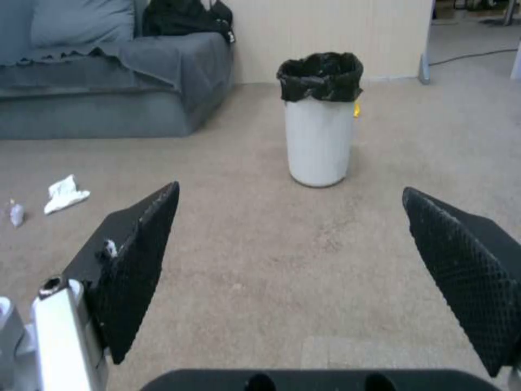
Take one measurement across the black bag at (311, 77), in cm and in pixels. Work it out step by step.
Real size ≈ 22.8 cm
Edges: (277, 77), (360, 77)
Apparent size = 360 - 277 = 83 px
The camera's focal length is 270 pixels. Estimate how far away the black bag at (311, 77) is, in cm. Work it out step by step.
Depth = focal length * real size / apparent size = 270 * 22.8 / 83 = 74.2 cm
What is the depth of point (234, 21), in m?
1.738
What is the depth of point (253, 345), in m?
0.464
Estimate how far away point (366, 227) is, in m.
0.654
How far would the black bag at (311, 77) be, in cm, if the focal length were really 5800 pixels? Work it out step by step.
Depth = focal length * real size / apparent size = 5800 * 22.8 / 83 = 1593.3 cm
